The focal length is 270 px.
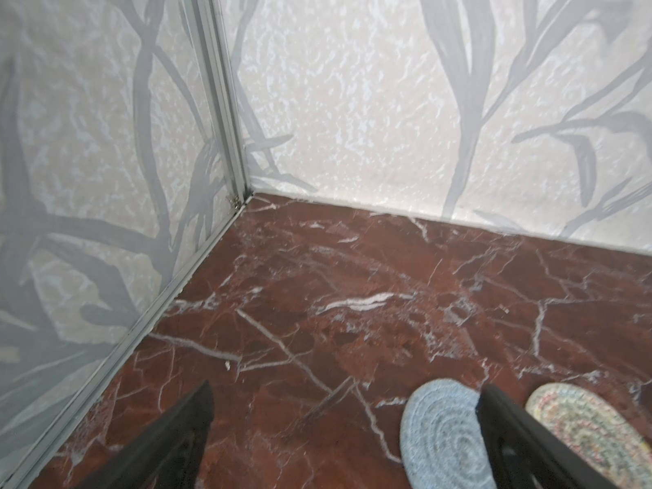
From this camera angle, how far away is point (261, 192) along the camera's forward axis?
1.656ft

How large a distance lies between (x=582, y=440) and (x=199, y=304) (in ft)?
1.300

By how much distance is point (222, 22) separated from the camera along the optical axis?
1.334ft

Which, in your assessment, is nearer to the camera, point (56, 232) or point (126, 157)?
point (56, 232)

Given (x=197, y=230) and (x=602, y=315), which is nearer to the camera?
(x=602, y=315)

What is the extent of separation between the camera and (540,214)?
44.8 cm

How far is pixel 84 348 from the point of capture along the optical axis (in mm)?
313

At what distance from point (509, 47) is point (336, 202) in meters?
0.318

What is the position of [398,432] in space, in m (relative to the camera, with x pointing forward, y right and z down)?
(0.236, 0.064, 0.153)

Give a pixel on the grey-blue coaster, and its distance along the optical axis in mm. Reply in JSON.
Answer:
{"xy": [442, 432], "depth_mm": 230}

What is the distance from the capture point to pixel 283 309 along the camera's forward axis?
32.8cm

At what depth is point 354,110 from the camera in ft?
1.405

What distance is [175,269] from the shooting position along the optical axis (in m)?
0.431

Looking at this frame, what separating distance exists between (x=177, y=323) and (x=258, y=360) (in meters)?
0.105

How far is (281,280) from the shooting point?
36.0 cm

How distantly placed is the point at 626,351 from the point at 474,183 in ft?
0.910

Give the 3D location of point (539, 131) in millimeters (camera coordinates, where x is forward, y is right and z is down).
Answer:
(382, 314, -155)
